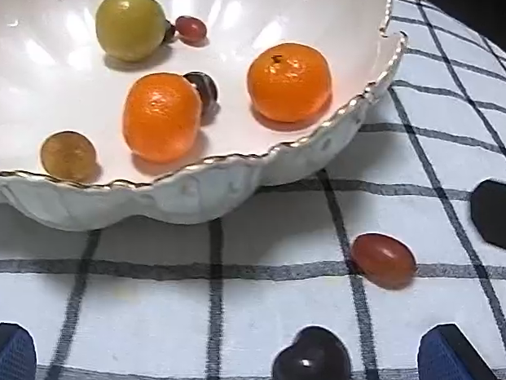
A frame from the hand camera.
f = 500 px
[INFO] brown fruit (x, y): column 68, row 155
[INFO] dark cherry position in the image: column 312, row 367
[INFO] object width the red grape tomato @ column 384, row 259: 2.1 centimeters.
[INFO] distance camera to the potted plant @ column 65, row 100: Potted plant not found.
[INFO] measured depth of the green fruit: 30.1 centimeters.
